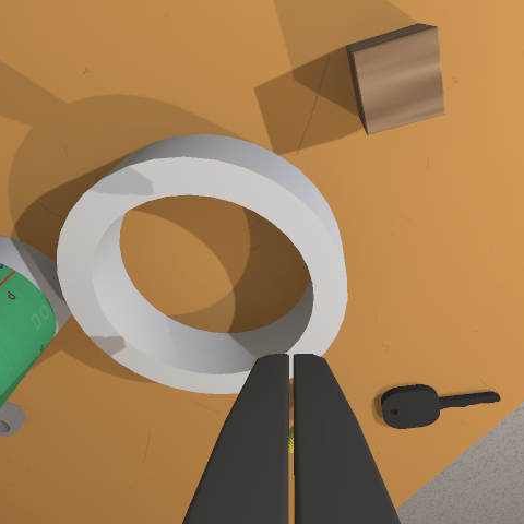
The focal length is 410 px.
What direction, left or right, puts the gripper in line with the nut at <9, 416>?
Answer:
Left
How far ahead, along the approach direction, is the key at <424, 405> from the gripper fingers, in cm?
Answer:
Roughly 7 centimetres
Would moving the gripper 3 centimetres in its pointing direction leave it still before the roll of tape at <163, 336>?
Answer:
Yes
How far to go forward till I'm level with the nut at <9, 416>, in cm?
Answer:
Roughly 7 centimetres
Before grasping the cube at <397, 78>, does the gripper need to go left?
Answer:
No
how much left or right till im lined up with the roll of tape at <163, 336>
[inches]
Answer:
2 inches left
